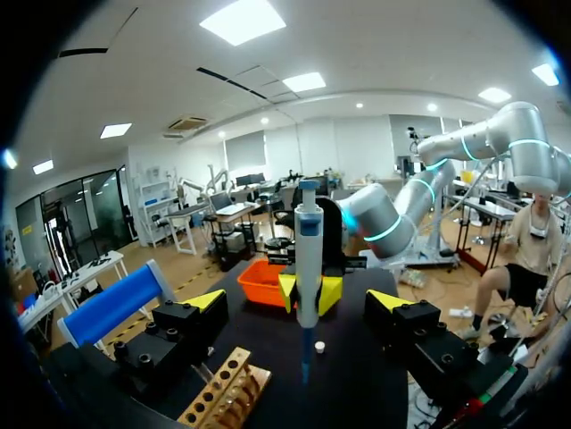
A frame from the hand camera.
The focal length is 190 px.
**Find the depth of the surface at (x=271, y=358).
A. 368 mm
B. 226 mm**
A

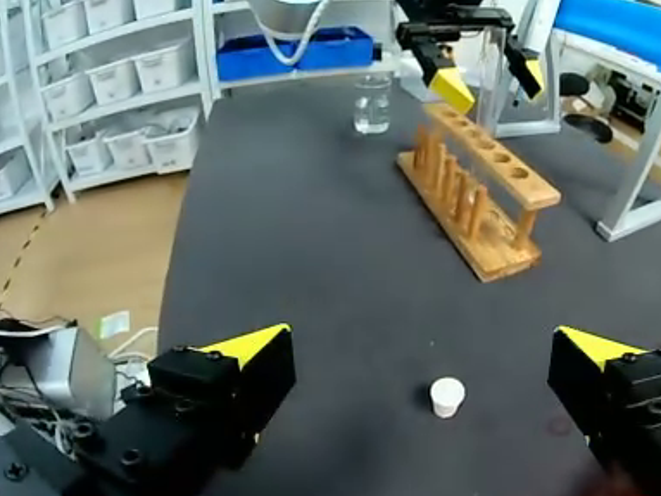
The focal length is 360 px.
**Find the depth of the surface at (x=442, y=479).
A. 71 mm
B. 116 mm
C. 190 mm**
C

